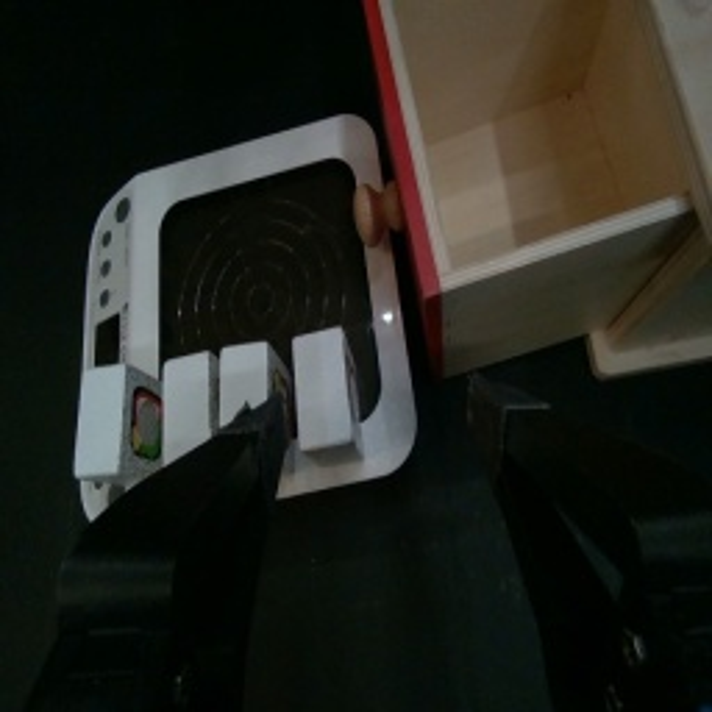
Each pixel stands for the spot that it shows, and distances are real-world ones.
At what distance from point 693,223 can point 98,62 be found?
0.381 m

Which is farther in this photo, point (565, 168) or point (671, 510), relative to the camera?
point (565, 168)

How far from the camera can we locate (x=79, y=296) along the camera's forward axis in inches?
10.69

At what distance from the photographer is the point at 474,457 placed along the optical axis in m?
0.221

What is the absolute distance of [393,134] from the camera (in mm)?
177

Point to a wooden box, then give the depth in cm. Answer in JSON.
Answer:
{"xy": [543, 154], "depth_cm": 24.5}

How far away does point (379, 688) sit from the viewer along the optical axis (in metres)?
0.199

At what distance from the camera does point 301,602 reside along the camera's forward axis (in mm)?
213

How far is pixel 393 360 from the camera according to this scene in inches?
8.47

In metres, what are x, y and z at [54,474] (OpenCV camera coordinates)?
(-0.171, 0.051, 0.244)

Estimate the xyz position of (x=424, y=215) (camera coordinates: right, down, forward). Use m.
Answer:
(0.025, -0.039, 0.164)

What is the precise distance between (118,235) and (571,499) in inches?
10.17

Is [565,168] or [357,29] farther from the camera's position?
[357,29]

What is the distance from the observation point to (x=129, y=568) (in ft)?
0.232

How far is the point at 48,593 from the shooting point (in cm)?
22.7

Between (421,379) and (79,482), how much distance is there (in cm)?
19.4

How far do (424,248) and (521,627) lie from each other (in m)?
0.138

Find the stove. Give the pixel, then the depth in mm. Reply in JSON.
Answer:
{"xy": [251, 237], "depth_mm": 240}

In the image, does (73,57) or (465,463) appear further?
(73,57)
